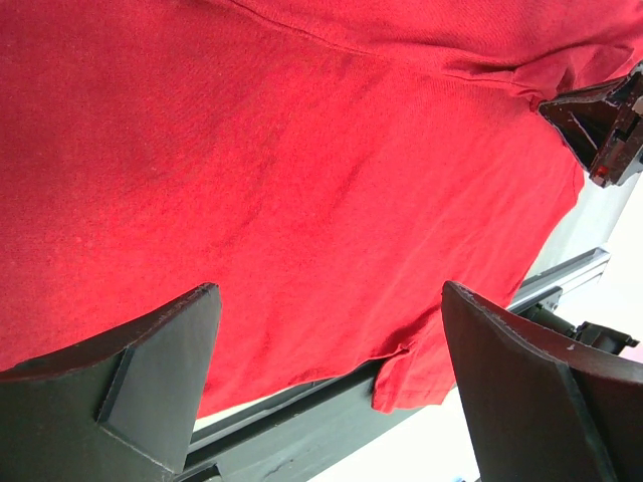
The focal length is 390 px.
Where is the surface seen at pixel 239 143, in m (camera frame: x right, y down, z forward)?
(-0.047, -0.054, 0.213)

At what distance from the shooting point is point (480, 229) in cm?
41.3

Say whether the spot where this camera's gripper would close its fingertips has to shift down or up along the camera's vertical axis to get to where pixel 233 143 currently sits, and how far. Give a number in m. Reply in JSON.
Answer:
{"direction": "up", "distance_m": 0.072}

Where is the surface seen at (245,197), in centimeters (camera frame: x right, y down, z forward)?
(-4.7, -2.6, 23.0)

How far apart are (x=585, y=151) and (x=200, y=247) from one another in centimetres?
31.9

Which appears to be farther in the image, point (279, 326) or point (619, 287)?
point (619, 287)

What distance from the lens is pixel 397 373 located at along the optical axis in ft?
1.424

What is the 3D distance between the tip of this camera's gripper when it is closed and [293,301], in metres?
0.148

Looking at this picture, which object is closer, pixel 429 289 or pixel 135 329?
pixel 135 329

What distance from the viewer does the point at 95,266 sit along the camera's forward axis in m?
0.197

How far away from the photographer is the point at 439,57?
259 mm

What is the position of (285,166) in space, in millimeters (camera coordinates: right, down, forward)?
(-25, -45, 237)

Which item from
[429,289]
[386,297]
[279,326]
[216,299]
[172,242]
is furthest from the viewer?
[429,289]

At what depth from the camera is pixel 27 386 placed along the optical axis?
0.184 ft

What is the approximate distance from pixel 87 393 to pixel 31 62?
142 millimetres

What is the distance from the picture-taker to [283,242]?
0.262 metres

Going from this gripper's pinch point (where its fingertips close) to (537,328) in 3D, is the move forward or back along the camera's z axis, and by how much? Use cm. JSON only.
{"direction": "back", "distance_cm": 5.2}

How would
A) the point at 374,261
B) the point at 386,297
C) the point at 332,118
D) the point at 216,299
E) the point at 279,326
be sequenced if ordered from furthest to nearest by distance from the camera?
the point at 386,297
the point at 374,261
the point at 279,326
the point at 332,118
the point at 216,299

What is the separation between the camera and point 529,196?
0.444 m

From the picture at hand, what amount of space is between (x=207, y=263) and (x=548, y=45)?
0.329 metres

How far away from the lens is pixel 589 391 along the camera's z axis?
6.3 centimetres

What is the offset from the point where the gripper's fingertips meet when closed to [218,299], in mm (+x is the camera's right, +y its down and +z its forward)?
(-42, 3, 1)

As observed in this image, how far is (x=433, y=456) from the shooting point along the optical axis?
672 mm

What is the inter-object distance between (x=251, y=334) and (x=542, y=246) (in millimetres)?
424

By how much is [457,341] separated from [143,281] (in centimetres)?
16.9

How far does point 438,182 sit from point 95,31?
0.261 meters
